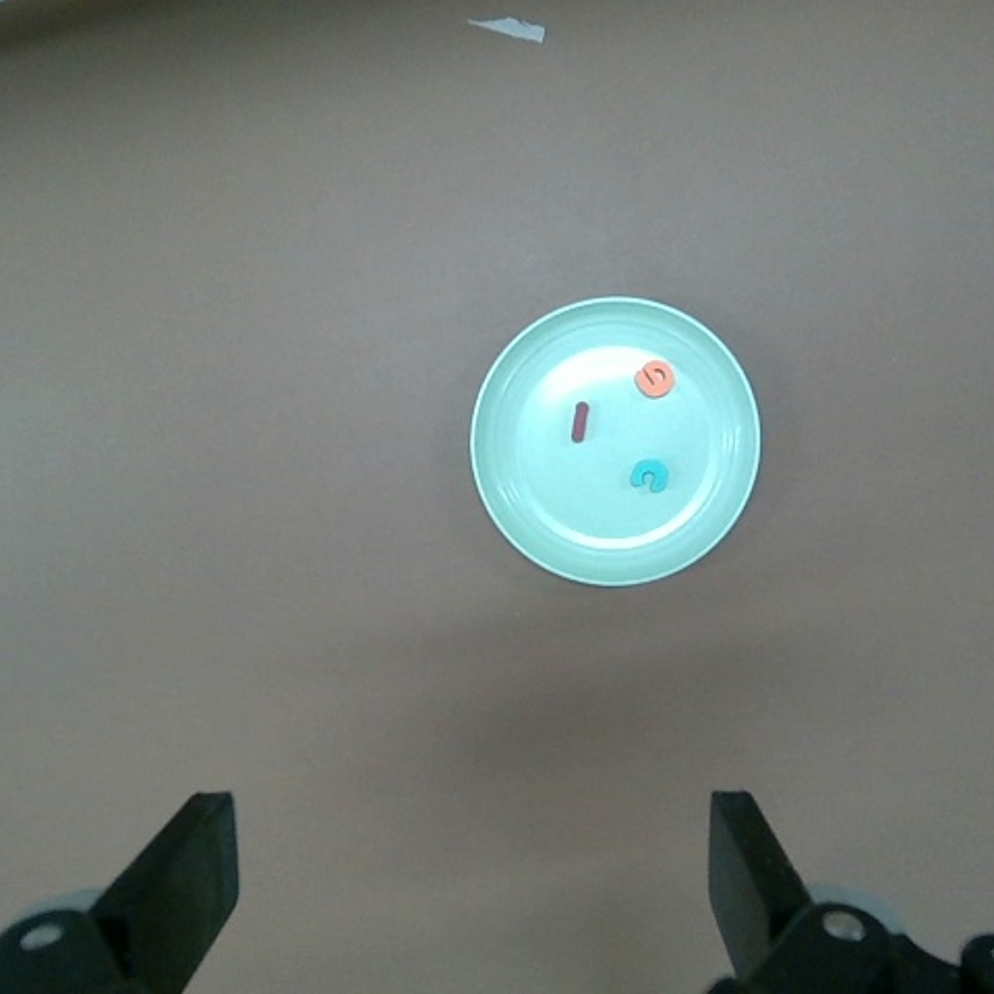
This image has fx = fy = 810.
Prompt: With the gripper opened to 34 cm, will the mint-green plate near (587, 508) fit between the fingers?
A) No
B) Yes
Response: B

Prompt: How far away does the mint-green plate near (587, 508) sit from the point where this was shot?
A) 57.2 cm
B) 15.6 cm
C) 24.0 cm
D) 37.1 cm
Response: A

